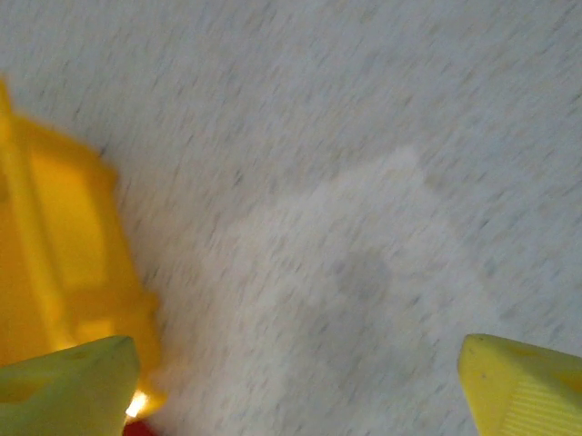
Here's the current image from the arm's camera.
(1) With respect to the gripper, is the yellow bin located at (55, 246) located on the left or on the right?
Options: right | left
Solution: left
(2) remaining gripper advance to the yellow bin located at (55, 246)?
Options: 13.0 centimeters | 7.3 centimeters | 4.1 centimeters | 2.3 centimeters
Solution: 7.3 centimeters
